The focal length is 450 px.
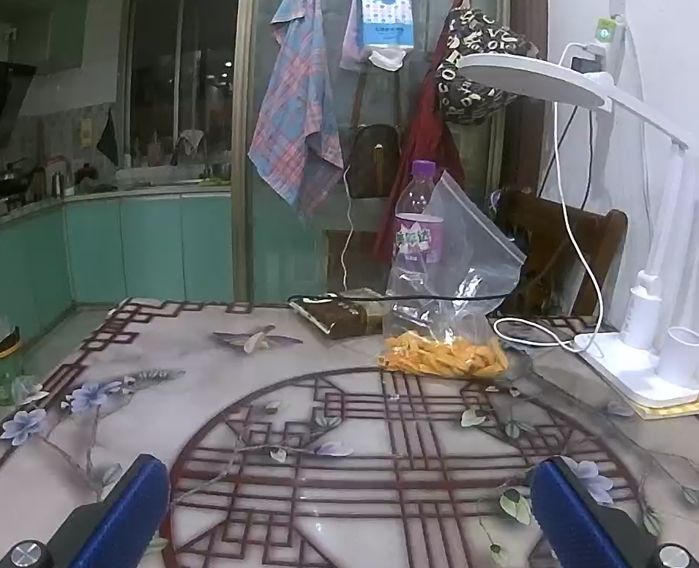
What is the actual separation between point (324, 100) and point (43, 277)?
2117 millimetres

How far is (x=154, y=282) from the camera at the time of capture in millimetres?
2611

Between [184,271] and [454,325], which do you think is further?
[184,271]

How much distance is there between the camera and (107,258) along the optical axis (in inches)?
99.64

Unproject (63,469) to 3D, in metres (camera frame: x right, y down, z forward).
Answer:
(-0.265, 0.162, 0.326)

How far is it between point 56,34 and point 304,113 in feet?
8.503

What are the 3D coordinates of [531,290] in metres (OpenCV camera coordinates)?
(0.410, 0.009, 0.959)

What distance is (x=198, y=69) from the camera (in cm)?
280.7

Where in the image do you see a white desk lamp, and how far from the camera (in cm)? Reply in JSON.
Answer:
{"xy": [642, 349], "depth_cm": 57.1}

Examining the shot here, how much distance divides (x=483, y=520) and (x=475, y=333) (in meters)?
0.261

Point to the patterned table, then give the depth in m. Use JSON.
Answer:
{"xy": [349, 561], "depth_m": 0.270}

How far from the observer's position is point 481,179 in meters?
1.166

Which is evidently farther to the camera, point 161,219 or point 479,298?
point 161,219

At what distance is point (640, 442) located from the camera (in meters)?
0.404

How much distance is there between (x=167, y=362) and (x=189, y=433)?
16.3 centimetres

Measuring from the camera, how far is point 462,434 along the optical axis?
1.394ft

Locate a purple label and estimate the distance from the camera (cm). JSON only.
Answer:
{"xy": [416, 228], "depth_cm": 55.7}

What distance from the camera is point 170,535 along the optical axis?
0.278m

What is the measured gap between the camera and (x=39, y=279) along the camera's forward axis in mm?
2160
